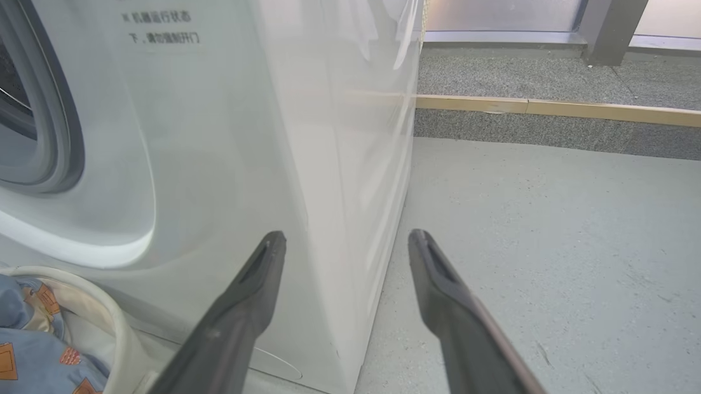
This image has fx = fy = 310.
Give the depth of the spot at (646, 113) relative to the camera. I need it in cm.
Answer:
64.4 cm
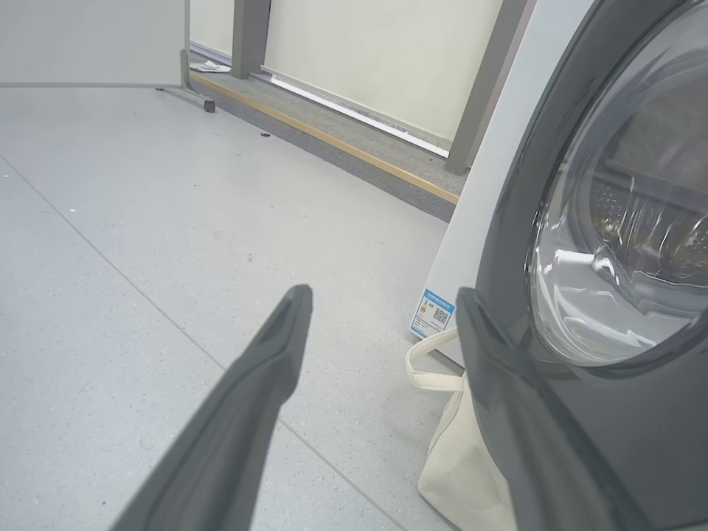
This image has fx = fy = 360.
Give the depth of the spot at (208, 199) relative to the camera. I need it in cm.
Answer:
108.9 cm
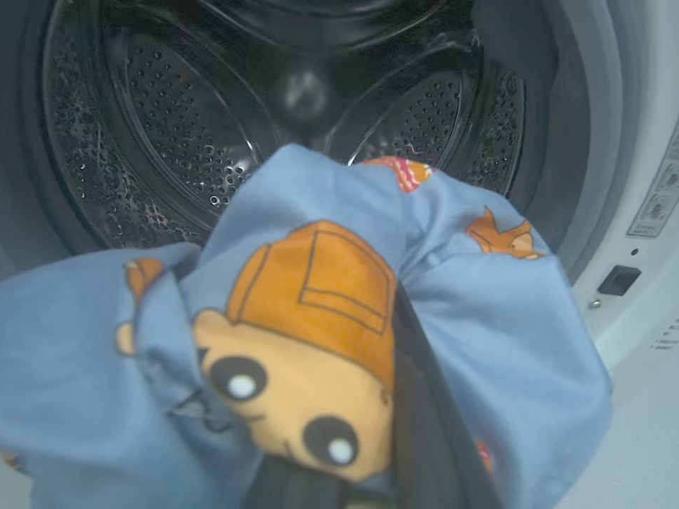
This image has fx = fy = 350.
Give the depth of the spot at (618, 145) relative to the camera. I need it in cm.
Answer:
14.3 cm
